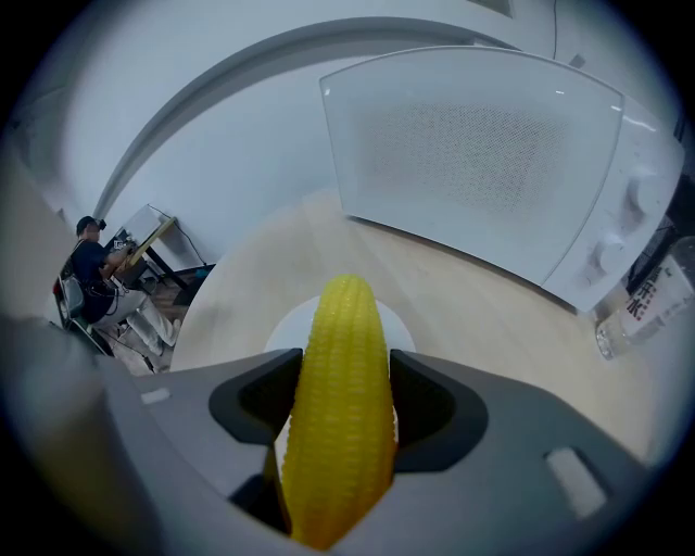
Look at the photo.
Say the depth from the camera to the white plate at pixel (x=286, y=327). ~187 mm
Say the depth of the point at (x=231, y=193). ~1030 mm
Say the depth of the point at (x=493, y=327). ~151 mm
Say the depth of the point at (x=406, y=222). ~252 mm
